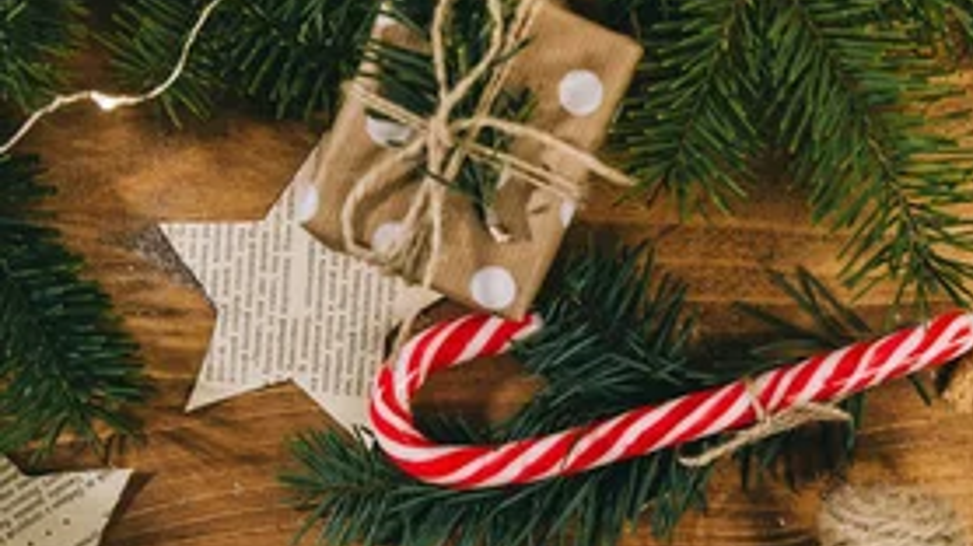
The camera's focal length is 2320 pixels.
**Question:** Determine whether the polka dot gift wrap near (519, 204) is wider than 20 centimetres. Return a boolean.
**Answer:** false

**Question:** Tell me the distance between the red and white striped candy cane near (642, 421) and the polka dot gift wrap near (519, 204). Report lengths in cm.
**Answer:** 6.9 centimetres

